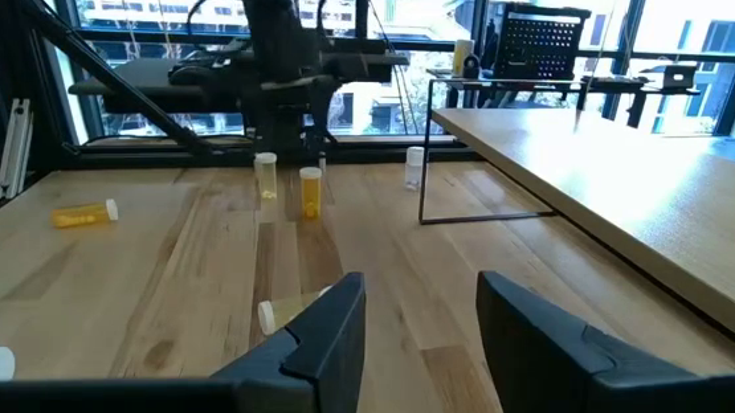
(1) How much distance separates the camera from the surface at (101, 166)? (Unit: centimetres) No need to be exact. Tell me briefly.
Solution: Maybe 68 cm.
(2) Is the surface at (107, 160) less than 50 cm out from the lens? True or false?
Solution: false
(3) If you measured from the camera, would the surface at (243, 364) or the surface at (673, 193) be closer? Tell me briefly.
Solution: The surface at (243, 364), I think.
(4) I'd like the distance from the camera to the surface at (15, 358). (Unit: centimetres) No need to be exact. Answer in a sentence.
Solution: The depth is 32 cm.
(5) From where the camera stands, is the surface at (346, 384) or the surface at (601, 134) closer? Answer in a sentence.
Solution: Pretty sure it's the surface at (346, 384).
